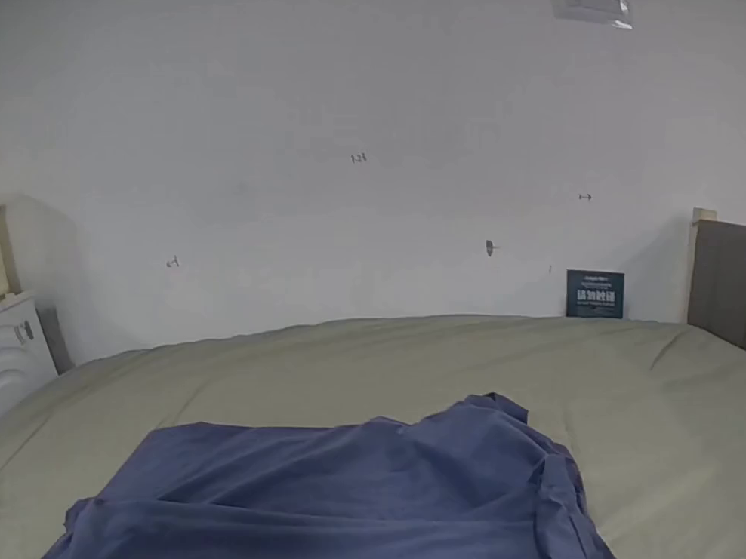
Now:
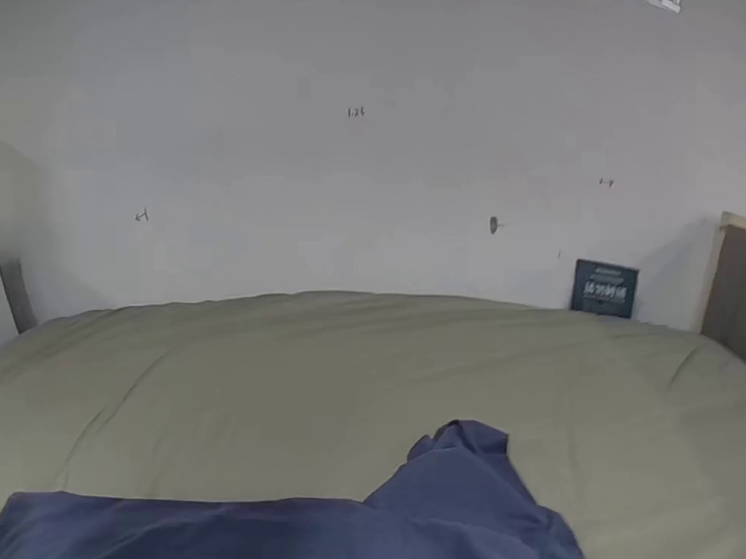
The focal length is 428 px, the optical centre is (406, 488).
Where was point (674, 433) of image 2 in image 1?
[655, 398]
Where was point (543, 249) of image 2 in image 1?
[534, 263]
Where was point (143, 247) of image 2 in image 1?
[174, 290]
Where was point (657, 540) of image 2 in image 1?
[641, 472]
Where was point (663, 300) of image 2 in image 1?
[649, 298]
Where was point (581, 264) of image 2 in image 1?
[571, 274]
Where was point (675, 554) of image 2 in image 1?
[657, 481]
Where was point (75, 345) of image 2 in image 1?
[121, 377]
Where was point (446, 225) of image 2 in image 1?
[446, 252]
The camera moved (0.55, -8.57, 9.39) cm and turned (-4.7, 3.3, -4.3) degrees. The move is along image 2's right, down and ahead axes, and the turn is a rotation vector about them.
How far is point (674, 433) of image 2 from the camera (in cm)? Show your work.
Same point in image 1: (655, 398)
Lens distortion: too large to triangulate
Depth ≈ 49.5 cm
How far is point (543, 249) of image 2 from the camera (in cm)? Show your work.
Same point in image 1: (534, 263)
Lens distortion: too large to triangulate
Depth ≈ 93.1 cm
